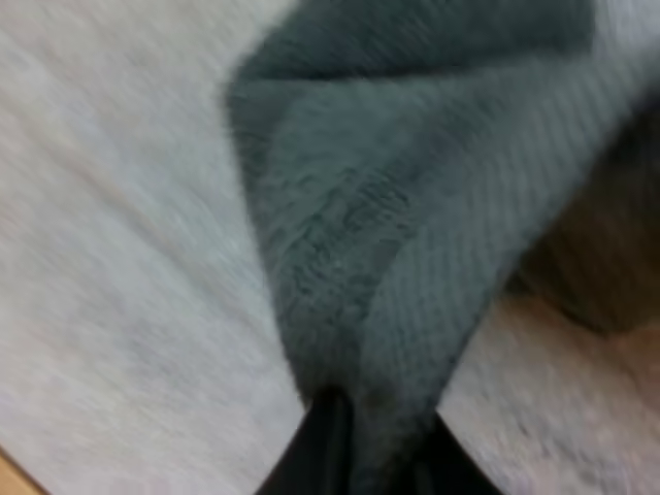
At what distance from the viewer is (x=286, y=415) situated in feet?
1.040

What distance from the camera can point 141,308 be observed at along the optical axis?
1.099ft

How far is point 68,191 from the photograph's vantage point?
332 millimetres

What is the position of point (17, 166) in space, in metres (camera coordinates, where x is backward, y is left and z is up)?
(-0.339, 0.172, 0.049)

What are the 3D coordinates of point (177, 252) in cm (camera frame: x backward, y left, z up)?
(-32.7, 8.3, 0.3)

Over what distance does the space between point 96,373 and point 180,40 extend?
0.179 m

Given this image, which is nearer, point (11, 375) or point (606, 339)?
point (606, 339)

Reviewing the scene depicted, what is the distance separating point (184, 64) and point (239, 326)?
135 millimetres

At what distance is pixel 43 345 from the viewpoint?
34.5cm

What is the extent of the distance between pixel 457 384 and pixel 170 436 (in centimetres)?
15.6

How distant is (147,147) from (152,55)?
47 mm

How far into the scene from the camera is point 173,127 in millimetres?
321

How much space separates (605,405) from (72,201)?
277mm

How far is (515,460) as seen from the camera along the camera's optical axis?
28.9cm

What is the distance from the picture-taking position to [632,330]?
0.263 metres

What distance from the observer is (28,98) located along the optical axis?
13.13 inches

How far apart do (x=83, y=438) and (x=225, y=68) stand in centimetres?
21.3

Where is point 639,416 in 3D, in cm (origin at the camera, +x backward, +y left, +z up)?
(-26.9, -12.8, -6.7)

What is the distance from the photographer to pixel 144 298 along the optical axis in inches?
13.15
